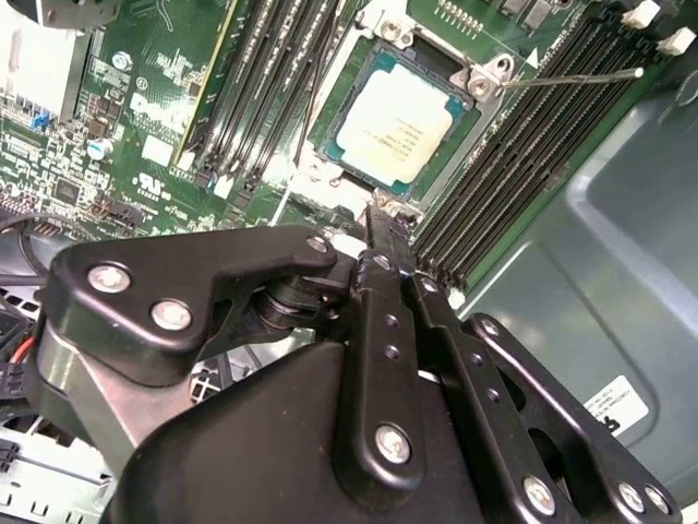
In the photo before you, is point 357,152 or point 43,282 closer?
point 357,152

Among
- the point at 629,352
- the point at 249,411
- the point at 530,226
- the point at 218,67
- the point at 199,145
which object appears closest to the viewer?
the point at 249,411

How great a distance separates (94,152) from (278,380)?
18.7cm

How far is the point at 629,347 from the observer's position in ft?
0.486

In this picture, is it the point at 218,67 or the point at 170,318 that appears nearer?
the point at 170,318

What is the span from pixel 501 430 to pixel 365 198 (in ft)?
0.509

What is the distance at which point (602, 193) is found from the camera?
0.652 feet

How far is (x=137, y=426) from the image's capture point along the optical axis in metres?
0.061

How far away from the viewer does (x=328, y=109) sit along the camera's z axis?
0.657ft

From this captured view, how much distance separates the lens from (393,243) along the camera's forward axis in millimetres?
146

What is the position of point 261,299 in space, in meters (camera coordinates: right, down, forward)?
(-0.021, 0.010, 0.108)

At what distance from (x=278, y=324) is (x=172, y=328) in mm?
43

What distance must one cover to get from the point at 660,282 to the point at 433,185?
10.5 cm

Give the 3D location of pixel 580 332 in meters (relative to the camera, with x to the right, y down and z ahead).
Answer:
(0.093, 0.029, 0.171)

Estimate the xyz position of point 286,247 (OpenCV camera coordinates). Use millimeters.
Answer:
(-15, -3, 104)

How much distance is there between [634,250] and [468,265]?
85 mm

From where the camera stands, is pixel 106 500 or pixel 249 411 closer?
pixel 249 411

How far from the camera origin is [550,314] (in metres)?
0.190

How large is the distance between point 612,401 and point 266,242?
0.128 metres

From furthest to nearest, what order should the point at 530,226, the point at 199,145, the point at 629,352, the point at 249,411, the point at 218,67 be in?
the point at 530,226 > the point at 199,145 > the point at 218,67 > the point at 629,352 > the point at 249,411

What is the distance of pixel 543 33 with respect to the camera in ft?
0.598

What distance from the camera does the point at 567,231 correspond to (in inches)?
7.98

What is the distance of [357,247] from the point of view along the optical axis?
0.145 m
